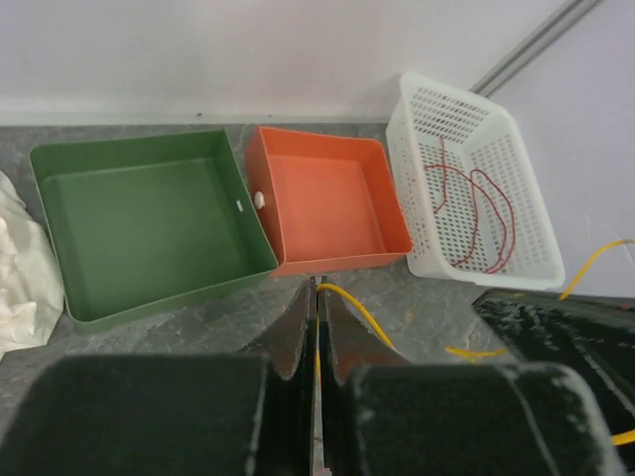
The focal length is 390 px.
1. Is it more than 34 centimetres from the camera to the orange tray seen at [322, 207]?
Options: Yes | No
Yes
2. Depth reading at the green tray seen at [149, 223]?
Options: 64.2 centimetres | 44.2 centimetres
44.2 centimetres
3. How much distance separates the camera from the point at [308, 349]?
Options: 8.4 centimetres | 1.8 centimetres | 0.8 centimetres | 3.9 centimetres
8.4 centimetres
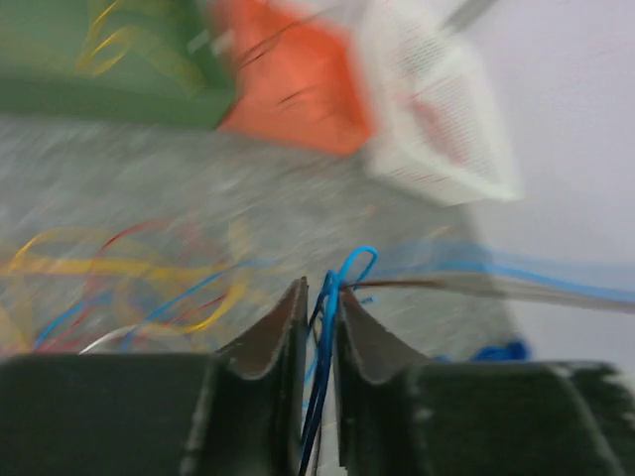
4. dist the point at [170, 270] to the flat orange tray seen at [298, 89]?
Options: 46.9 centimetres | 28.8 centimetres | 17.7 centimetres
28.8 centimetres
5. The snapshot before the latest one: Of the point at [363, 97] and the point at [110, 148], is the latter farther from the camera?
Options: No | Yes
No
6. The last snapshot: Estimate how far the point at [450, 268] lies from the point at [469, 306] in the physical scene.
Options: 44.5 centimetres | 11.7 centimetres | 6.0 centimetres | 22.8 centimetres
6.0 centimetres
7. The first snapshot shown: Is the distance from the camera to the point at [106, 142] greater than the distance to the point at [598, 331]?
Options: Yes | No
Yes
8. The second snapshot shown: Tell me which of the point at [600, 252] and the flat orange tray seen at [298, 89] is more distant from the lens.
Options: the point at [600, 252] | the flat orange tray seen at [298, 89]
the point at [600, 252]
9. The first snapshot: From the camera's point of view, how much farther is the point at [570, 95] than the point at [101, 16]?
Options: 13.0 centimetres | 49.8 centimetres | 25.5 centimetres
25.5 centimetres
